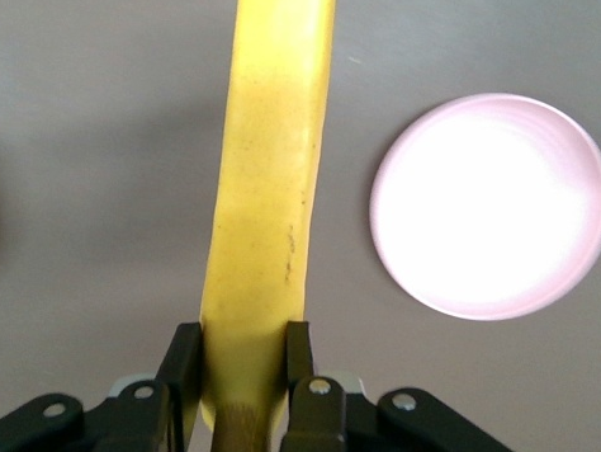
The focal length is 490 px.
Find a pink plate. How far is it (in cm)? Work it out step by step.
Pixel: (493, 192)
Edge pixels: (491, 94), (491, 319)
Size in pixels = 319 - 94 = 225 px
Real size: about 19.9 cm
Distance = focal length * real size / size in pixels = 490 * 19.9 / 225 = 43.3 cm
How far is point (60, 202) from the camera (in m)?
0.456
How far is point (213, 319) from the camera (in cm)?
14.7
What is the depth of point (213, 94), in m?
0.431
